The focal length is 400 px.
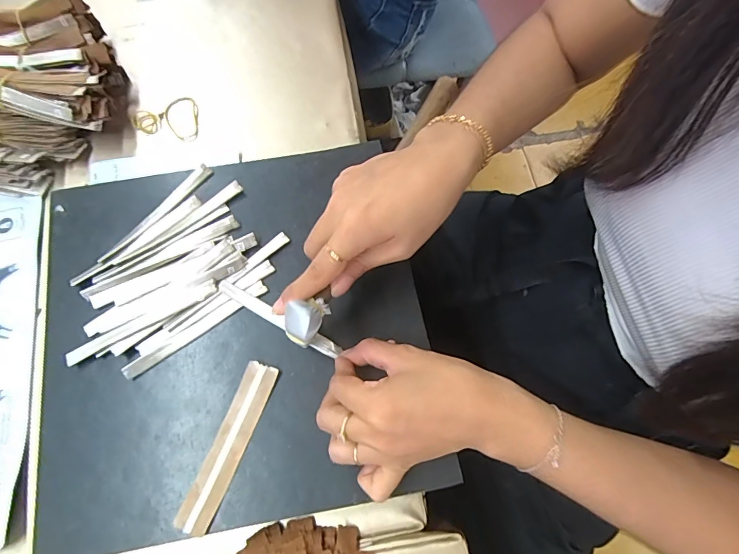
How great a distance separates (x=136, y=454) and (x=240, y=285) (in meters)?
0.146

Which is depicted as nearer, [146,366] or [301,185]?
[146,366]

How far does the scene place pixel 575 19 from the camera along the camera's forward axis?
300 mm

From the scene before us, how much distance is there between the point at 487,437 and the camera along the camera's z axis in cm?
26.1

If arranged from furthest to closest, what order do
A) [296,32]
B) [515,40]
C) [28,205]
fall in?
1. [296,32]
2. [28,205]
3. [515,40]

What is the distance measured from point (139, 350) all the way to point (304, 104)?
291mm

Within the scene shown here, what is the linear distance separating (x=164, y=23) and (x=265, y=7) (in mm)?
117

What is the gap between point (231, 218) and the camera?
0.354 m

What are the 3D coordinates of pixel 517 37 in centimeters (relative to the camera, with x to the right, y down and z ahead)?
(12.4, -20.1, 34.0)

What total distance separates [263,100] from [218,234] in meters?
0.172

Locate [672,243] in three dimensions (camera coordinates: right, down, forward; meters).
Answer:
(0.161, -0.018, 0.215)

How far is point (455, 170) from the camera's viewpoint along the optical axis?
0.886ft

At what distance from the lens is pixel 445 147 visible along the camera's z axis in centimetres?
27.3

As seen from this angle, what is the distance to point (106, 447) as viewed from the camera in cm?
30.3

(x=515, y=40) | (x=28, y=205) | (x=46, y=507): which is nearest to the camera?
(x=46, y=507)

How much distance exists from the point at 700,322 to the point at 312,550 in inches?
11.02

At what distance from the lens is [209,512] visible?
0.936 feet

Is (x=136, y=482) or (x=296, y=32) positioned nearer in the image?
(x=136, y=482)

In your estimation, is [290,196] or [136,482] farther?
[290,196]

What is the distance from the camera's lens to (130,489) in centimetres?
29.3

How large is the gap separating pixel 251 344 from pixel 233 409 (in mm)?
51

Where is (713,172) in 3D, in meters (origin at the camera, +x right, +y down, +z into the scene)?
(0.162, -0.049, 0.190)

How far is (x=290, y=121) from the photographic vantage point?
0.427 m
